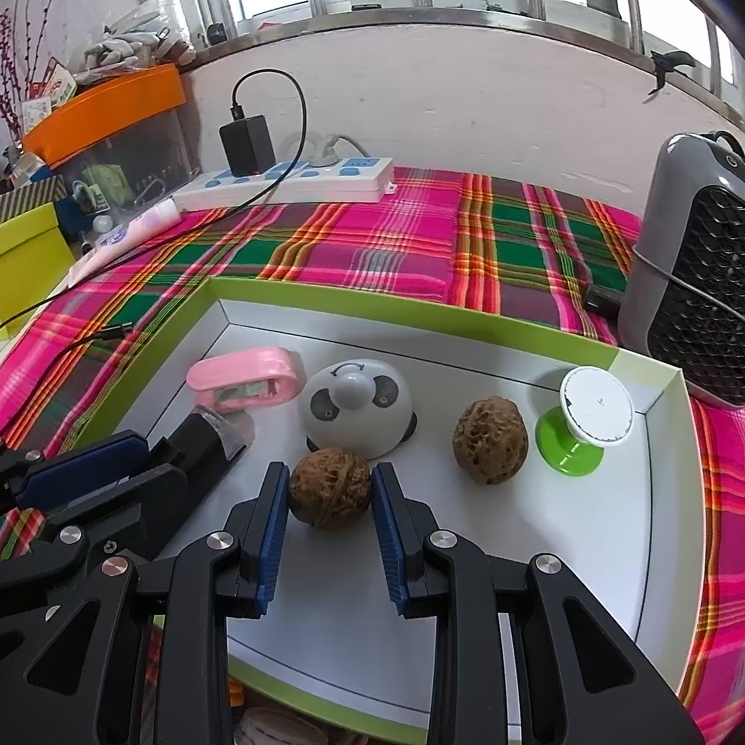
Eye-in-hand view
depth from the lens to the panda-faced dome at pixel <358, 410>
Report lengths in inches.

5 in.

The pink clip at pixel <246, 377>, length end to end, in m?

0.05 m.

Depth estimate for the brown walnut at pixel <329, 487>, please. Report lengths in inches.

4 in.

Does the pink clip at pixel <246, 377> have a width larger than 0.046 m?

No.

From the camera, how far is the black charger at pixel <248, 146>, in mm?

298 mm.

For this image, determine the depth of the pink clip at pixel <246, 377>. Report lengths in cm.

14 cm.

